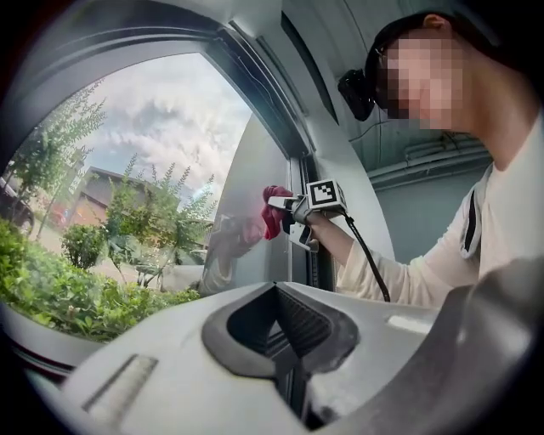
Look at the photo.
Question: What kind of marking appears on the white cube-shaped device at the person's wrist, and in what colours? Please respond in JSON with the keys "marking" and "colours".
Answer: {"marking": "square fiducial-style pattern", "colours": ["black", "white"]}

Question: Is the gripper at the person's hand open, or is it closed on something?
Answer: Closed on a cloth

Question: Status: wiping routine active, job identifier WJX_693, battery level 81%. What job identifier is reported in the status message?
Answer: WJX_693

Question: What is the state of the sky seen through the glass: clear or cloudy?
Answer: Cloudy

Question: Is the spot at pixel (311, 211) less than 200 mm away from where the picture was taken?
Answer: no

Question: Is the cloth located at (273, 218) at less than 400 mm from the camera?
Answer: yes

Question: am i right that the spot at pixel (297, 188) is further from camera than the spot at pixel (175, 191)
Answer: no

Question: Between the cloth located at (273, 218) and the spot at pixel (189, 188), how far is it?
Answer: 2373 mm

